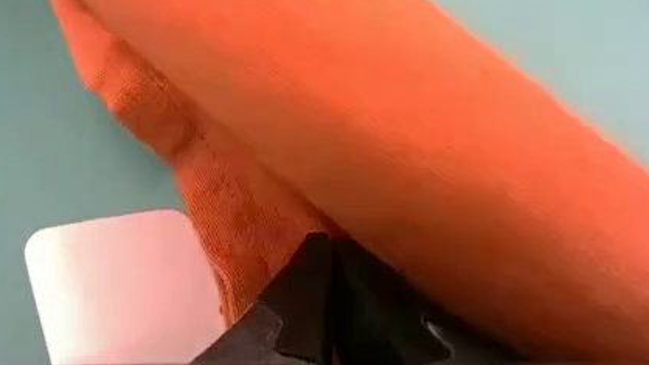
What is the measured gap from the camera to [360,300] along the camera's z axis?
0.268 feet

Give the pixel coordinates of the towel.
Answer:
(407, 159)

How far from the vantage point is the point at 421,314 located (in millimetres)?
72

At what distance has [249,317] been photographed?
0.229ft

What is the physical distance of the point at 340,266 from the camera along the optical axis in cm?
9.3

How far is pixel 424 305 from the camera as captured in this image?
76 millimetres

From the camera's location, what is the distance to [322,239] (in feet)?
0.34

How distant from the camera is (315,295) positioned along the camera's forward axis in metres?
0.08
